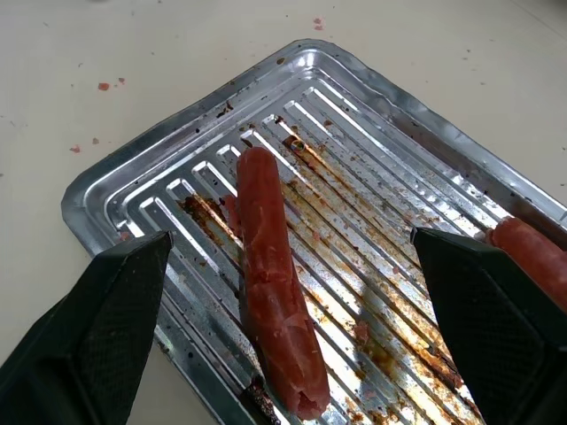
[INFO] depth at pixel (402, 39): 0.183 meters
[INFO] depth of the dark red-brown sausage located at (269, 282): 0.110 meters
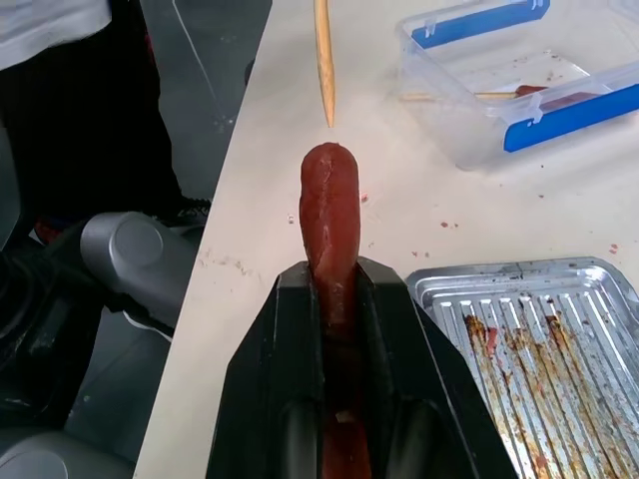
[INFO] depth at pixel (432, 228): 0.277 meters
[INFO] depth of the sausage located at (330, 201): 0.087 meters
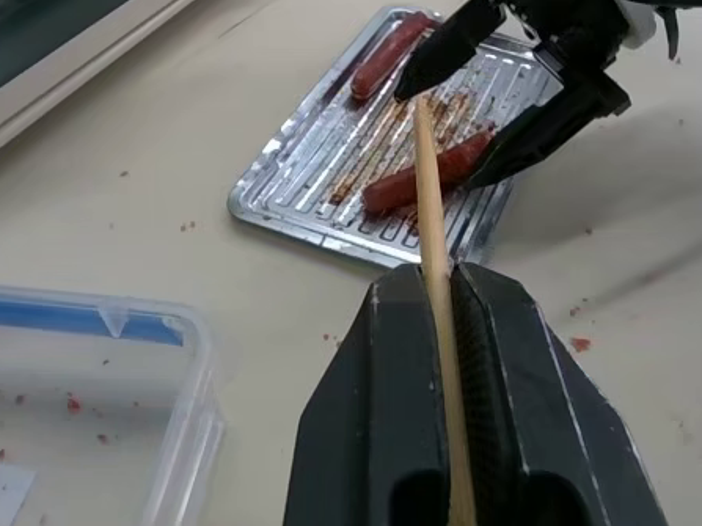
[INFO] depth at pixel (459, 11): 0.324 meters
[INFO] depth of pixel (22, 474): 0.251 meters
